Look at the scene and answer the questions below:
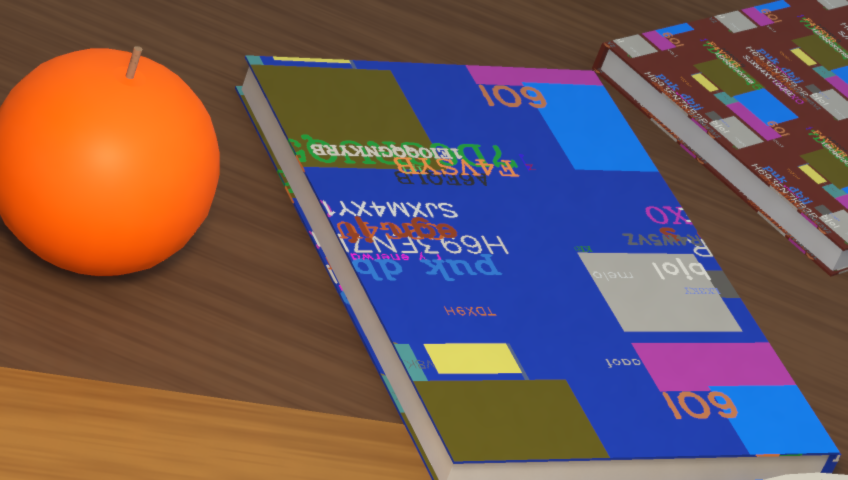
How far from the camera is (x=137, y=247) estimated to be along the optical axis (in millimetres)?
883

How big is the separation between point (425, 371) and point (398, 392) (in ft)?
0.04

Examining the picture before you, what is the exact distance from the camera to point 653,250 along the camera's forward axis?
0.99 metres

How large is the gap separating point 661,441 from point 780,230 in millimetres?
163

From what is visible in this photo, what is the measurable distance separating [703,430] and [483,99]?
16.7cm

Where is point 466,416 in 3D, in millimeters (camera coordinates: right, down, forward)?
(12, 52, 887)

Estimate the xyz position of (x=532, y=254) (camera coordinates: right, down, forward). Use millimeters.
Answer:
(35, 5, 964)

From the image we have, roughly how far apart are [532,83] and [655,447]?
187mm

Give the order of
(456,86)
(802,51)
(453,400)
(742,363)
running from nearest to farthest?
1. (453,400)
2. (742,363)
3. (456,86)
4. (802,51)

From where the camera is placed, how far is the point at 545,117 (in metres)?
1.03

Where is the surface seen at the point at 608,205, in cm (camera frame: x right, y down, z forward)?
(6.1, -1.1, 100.0)

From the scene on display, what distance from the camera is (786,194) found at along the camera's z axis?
1044mm

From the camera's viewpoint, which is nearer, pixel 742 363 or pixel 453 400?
pixel 453 400

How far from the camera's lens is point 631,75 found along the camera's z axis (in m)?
1.09

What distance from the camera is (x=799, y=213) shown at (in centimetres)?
103.9

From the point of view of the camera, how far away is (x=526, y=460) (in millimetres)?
880

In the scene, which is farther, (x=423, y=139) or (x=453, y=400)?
(x=423, y=139)

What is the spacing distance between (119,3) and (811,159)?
249 millimetres

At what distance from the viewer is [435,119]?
1010 millimetres

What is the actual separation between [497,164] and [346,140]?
0.05 metres

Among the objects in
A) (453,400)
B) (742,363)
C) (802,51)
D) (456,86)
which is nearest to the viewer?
(453,400)

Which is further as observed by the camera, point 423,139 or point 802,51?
point 802,51

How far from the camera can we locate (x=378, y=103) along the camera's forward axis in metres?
1.01
